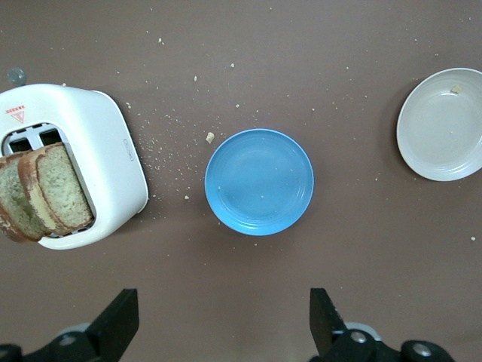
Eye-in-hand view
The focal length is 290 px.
Input: Does hugging the left side of the frame give less or more clearance from the white toaster than hugging the right side?
Output: less
Input: Which of right or left would make the claim 'the white toaster isn't on the gripper's ___' the truth, judging by the camera view?
Output: right
